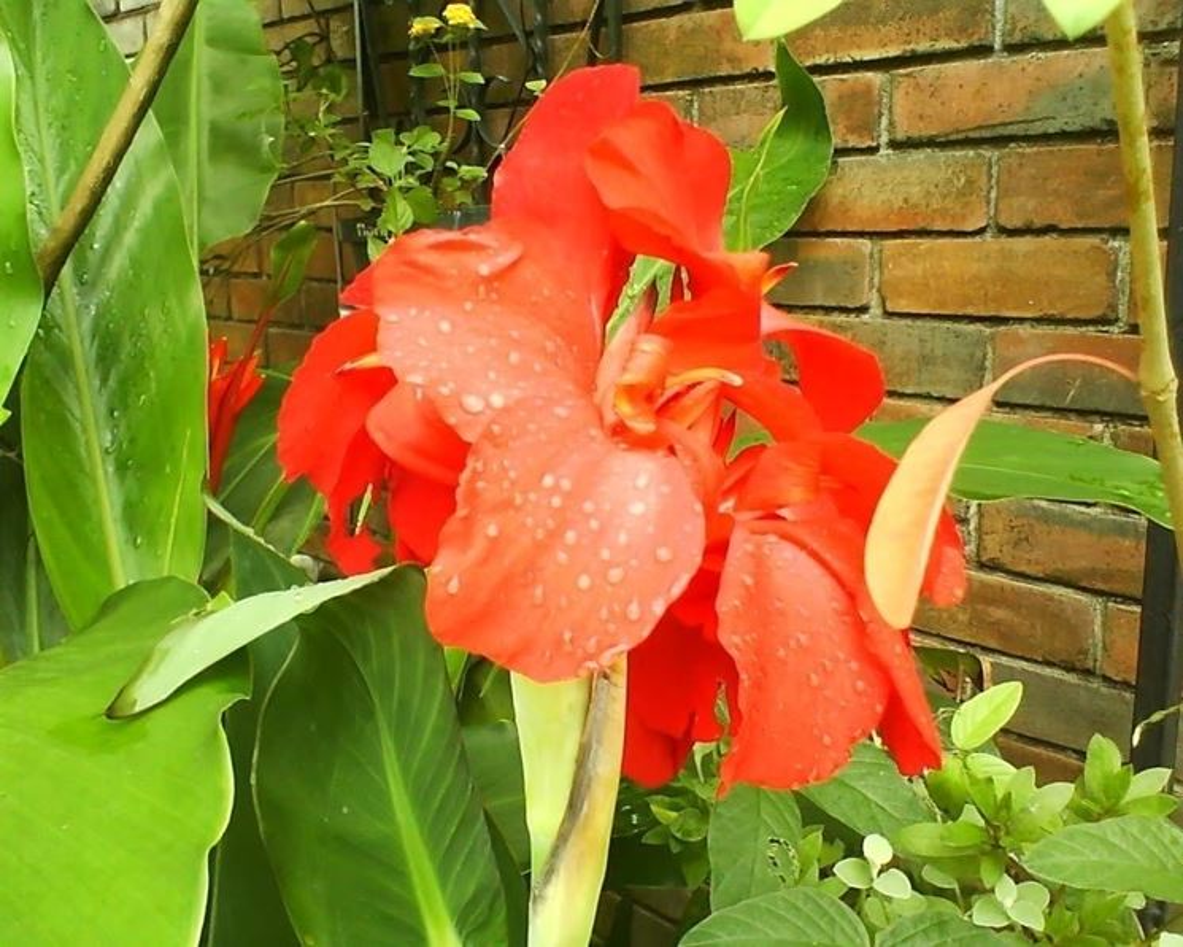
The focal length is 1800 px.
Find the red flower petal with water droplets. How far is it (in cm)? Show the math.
Location: (561, 544)
Endpoints: (485, 655), (624, 448)
Span in pixels = sqrt((624 - 485)^2 + (655 - 448)^2) = 249 px
Physical span ≈ 6.7 cm
Depth = focal length * physical span / span in pixels = 1800 * 6.7 / 249 = 48.4 cm
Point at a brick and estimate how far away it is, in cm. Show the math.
Location: (1018, 97)
Endpoints: (891, 104), (1174, 85)
Span in pixels = sqrt((1174 - 891)^2 + (104 - 85)^2) = 284 px
Physical span ≈ 19.3 cm
Depth = focal length * physical span / span in pixels = 1800 * 19.3 / 284 = 122.3 cm
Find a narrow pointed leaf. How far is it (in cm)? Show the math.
Location: (1040, 466)
Endpoints: (859, 434), (1164, 491)
Span in pixels = sqrt((1164 - 859)^2 + (491 - 434)^2) = 310 px
Physical span ≈ 11.9 cm
Depth = focal length * physical span / span in pixels = 1800 * 11.9 / 310 = 69.1 cm
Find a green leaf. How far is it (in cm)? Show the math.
Location: (373, 782)
Endpoints: (345, 598), (399, 941)
Span in pixels = sqrt((399 - 345)^2 + (941 - 598)^2) = 347 px
Physical span ≈ 12.9 cm
Depth = focal length * physical span / span in pixels = 1800 * 12.9 / 347 = 66.9 cm
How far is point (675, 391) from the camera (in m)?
0.542
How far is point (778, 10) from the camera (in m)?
0.409
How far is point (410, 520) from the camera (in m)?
0.575
